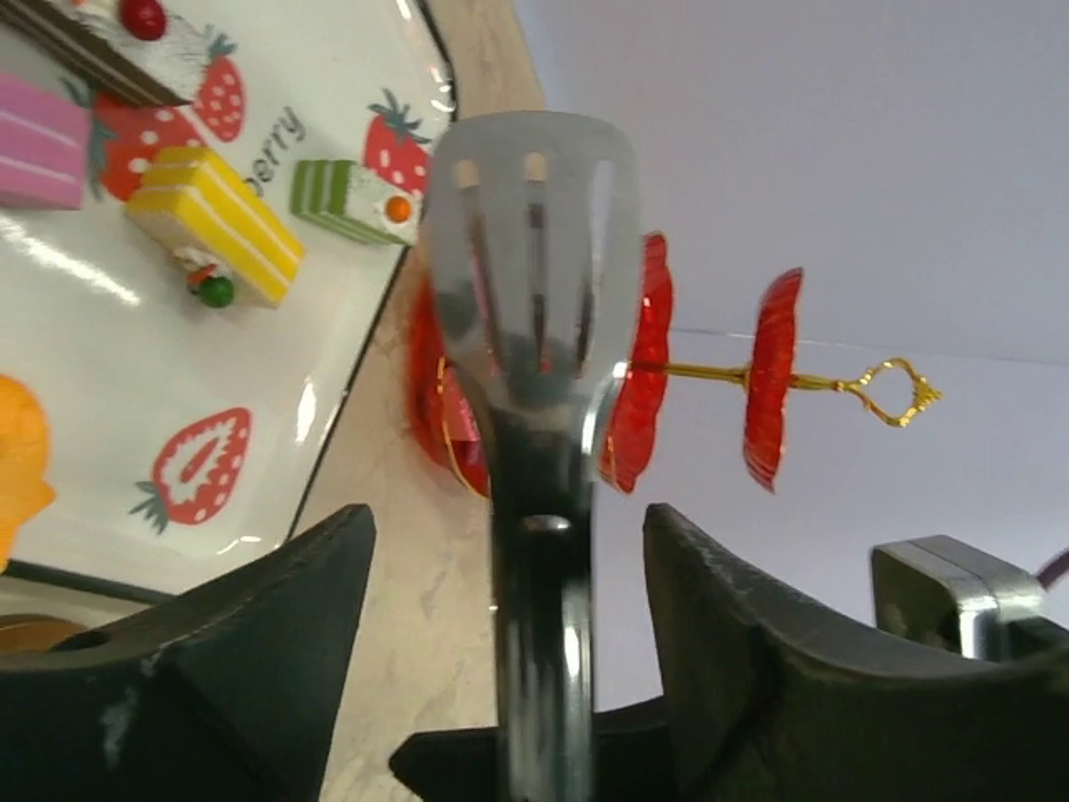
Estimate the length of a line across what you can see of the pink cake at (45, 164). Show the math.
Actual span ≈ 3.3 cm
Edge pixels: (45, 92), (45, 208)
Span in pixels = 208 − 92 = 116 px
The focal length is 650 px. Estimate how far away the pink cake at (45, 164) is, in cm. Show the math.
Distance from the camera = focal length × actual span ÷ span in pixels = 650 × 3.3 ÷ 116 = 18.5 cm
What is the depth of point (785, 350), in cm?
40.7
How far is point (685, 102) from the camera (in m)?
0.60
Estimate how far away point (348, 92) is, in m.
0.35
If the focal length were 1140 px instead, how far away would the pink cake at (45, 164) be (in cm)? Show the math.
Distance from the camera = focal length × actual span ÷ span in pixels = 1140 × 3.3 ÷ 116 = 32.4 cm
